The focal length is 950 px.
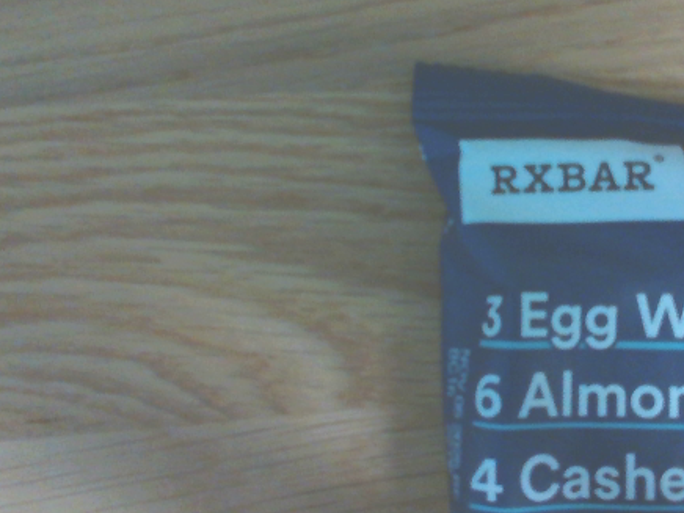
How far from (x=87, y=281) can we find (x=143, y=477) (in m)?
0.03

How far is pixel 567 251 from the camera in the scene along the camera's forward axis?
0.453ft

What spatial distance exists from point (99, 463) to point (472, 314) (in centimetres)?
6.2

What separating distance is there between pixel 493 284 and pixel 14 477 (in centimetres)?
7.9

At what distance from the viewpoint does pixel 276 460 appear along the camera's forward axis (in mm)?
152

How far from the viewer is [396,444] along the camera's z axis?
0.15 m

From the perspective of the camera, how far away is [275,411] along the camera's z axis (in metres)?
0.15

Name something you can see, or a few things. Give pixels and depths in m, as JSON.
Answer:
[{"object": "wrapper", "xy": [620, 356], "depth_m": 0.138}]

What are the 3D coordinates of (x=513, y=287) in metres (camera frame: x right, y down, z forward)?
(0.025, 0.005, 0.138)

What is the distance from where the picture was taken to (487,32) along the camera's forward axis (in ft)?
0.49

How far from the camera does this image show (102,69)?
0.15 metres

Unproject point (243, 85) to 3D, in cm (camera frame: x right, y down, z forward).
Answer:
(-1.6, -2.7, 15.1)

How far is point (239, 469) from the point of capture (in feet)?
0.50

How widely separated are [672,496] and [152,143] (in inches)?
3.74

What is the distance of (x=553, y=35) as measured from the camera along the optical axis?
15.1cm
